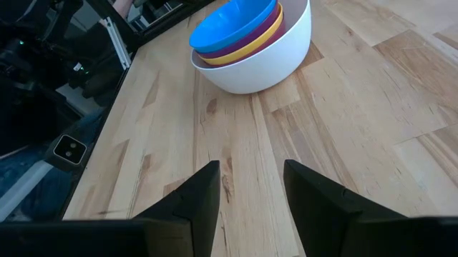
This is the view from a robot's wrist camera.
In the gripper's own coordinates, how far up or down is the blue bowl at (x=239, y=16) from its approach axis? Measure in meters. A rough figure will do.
up by 0.09
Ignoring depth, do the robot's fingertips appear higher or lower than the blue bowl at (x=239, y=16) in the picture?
lower
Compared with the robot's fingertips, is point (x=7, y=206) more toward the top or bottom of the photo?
bottom
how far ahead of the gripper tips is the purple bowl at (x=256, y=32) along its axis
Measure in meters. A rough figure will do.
0.16
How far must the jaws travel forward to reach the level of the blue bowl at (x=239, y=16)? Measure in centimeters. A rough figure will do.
26
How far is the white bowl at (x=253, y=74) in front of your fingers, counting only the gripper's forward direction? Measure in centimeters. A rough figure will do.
15
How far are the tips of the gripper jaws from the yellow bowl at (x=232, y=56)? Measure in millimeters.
168
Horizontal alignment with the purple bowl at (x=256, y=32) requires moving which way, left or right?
right
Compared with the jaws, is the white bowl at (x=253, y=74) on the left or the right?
right
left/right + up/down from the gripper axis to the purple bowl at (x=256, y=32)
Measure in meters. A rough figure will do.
right by 0.02 / up by 0.07
